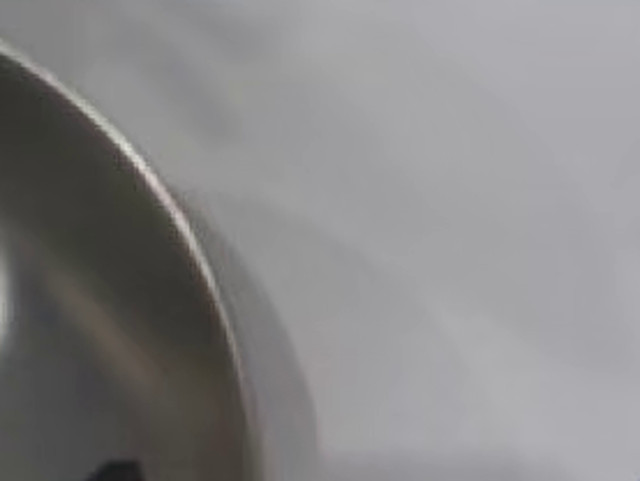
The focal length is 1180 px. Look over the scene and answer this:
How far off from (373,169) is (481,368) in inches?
2.46

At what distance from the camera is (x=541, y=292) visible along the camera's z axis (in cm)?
30.5

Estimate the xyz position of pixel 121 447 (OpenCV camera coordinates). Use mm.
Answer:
(-48, 50, 291)

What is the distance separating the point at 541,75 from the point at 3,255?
150mm

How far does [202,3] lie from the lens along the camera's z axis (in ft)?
1.135

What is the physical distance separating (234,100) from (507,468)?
0.415 feet

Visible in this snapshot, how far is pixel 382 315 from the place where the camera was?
0.309 meters

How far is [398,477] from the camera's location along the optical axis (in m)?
0.295

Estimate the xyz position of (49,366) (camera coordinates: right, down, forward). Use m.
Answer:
(-0.067, 0.031, 0.300)

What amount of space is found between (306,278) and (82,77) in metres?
0.090

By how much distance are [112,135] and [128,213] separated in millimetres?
19

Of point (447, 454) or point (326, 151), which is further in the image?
point (326, 151)

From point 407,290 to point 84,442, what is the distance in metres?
0.090

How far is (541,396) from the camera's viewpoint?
0.296m

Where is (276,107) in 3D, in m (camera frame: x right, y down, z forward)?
(-0.012, -0.037, 0.332)

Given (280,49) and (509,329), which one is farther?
(280,49)

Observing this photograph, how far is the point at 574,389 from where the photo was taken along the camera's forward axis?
0.296m

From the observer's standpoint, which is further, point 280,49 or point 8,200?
point 280,49

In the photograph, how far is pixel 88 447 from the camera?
296 mm

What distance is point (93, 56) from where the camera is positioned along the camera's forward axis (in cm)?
34.6

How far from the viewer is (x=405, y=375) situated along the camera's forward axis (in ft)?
0.994
